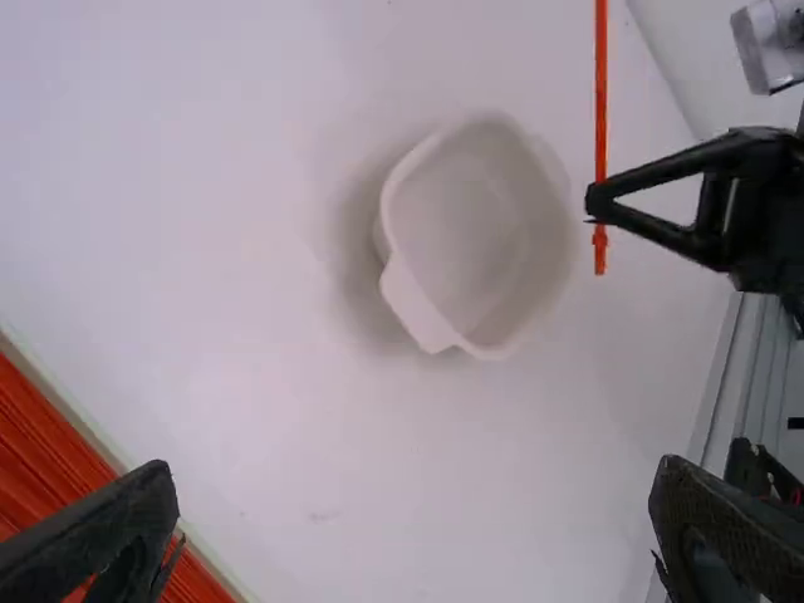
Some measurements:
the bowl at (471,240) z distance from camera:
38.3 centimeters
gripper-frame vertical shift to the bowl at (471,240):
5.0 centimeters down
